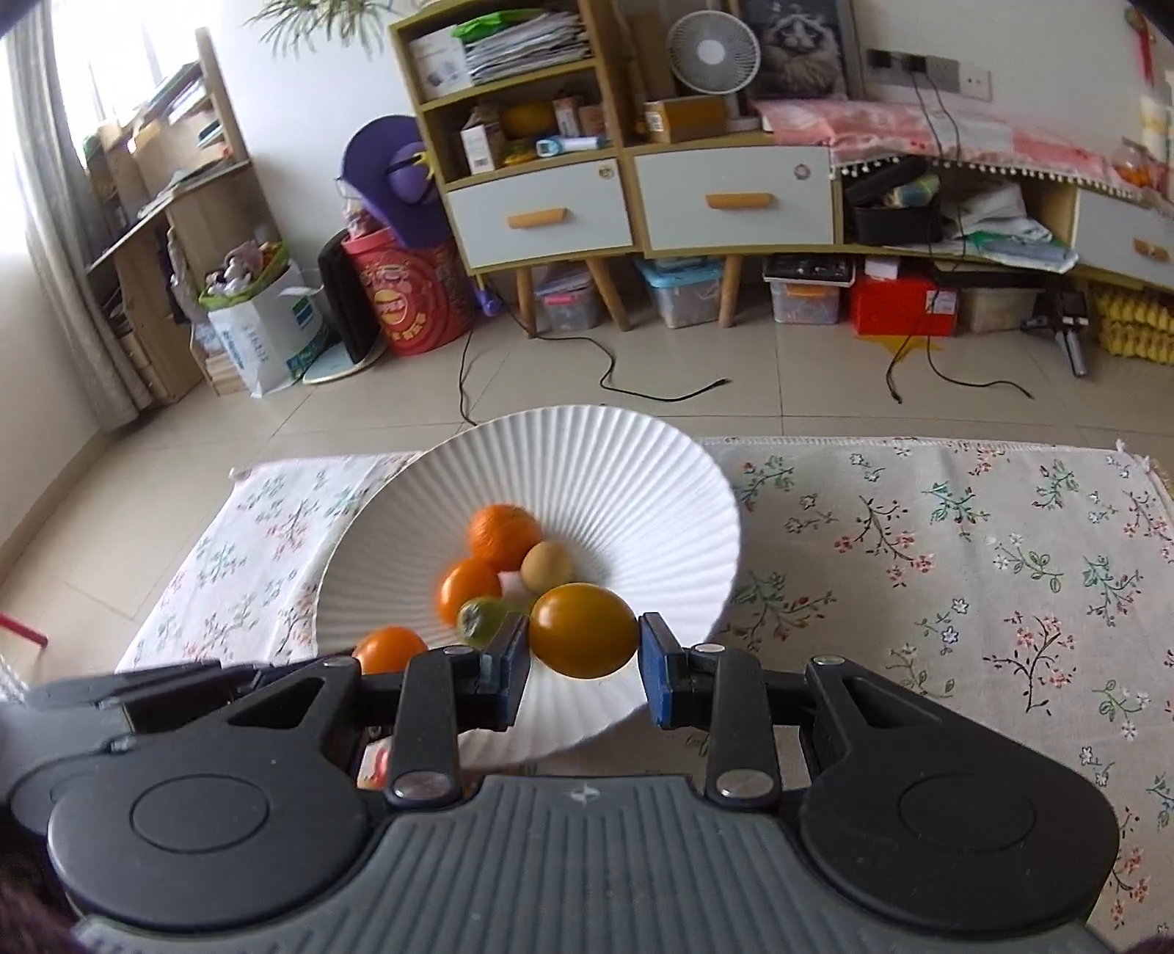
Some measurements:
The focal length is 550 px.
What is the depth value of the yellow-orange tomato at [585, 630]?
(1) 8.9 cm
(2) 13.1 cm
(2)
Ignore everything else; how wide is the large orange at [503, 531]?
(1) 3.3 cm
(2) 12.1 cm
(3) 6.3 cm
(1)
How far away from the viewer does the large orange at [503, 531] sit?
(1) 47.6 cm
(2) 14.7 cm
(3) 26.4 cm
(3)
